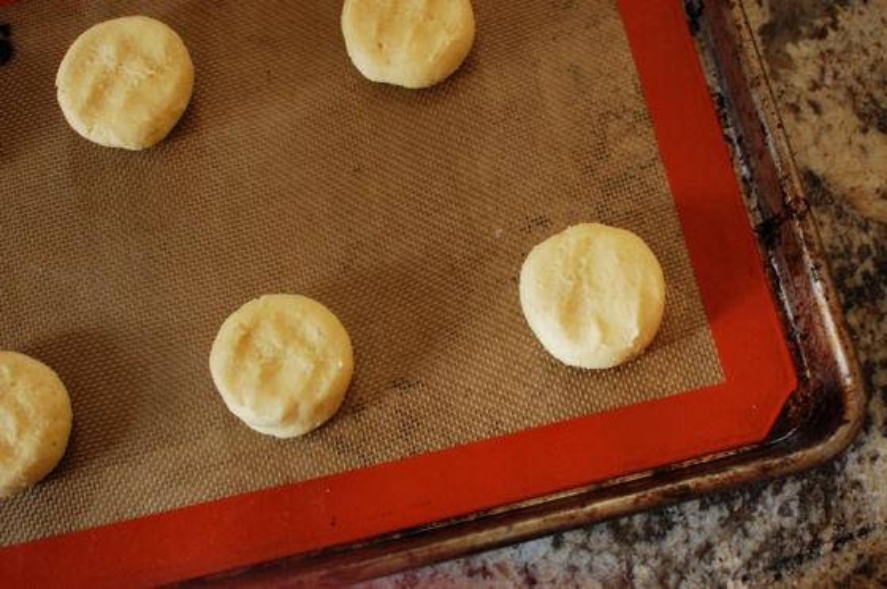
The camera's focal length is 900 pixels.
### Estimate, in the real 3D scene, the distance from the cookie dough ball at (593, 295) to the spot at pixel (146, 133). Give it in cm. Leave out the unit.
18.9

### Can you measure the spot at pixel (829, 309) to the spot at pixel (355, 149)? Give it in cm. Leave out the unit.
19.2

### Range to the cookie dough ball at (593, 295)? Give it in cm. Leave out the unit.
33.4

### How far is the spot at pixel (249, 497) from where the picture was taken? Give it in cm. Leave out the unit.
34.1

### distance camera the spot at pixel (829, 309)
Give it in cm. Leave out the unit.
32.8

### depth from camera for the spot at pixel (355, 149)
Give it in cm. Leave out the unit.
36.8

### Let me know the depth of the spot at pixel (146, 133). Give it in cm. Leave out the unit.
36.3

